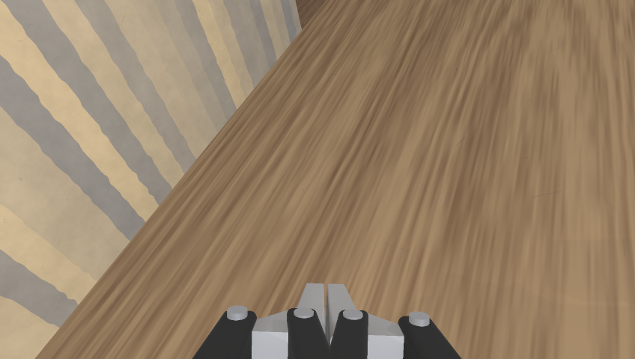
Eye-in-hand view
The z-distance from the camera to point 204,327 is 25.6 cm.
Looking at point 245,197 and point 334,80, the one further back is point 334,80.
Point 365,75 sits 41.4 cm from the camera.
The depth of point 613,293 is 22.6 cm.
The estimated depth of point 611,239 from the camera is 24.8 cm.
